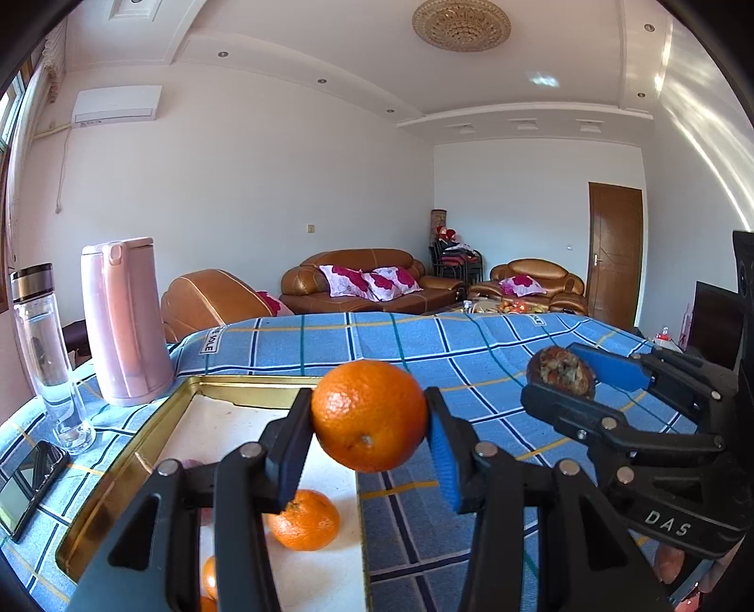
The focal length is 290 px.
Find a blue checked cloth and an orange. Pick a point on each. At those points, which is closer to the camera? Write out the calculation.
Blue checked cloth: at (475, 358), depth ≈ 44.9 cm
Orange: at (367, 406), depth ≈ 9.5 cm
Depths: 9.5 < 44.9
Closer to the camera: orange
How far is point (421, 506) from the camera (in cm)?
19.3
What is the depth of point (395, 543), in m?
0.160
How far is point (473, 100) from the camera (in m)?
2.679
